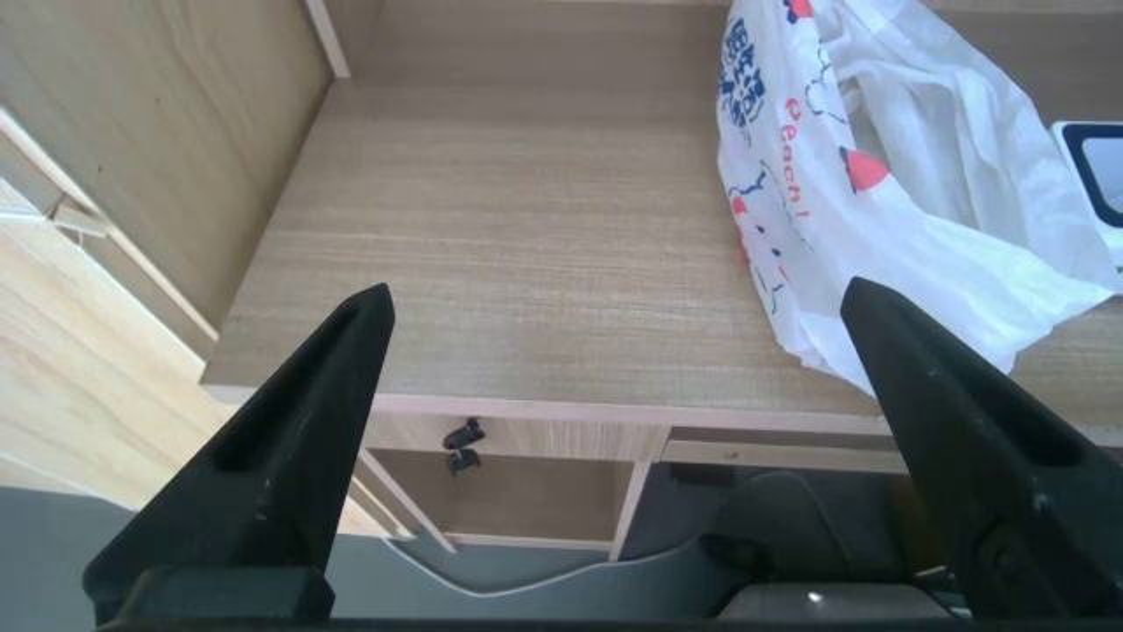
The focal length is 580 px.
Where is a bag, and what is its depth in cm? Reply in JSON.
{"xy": [876, 193], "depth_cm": 29.8}
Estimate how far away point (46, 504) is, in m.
1.065
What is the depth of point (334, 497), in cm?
9.9
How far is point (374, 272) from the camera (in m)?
0.421
